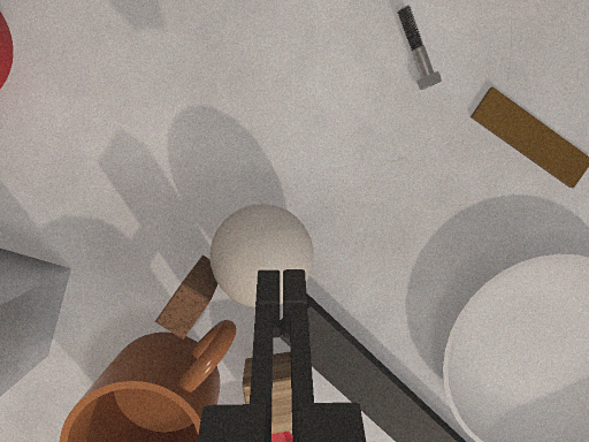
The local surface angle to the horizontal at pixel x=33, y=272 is 90°.
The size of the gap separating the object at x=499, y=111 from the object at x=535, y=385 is 4.5 cm.
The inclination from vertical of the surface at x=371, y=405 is 90°.
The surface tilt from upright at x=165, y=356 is 1°.
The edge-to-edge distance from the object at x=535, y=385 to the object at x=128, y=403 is 12.4 cm.
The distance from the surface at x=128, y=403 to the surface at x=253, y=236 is 15.1 cm.
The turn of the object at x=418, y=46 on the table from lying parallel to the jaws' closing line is 66°.
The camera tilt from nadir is 9°.
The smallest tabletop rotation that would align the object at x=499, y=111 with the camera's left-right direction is 33°.
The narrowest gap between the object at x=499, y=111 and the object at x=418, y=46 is 2.9 cm.
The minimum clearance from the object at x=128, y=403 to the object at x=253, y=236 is 1.3 cm.
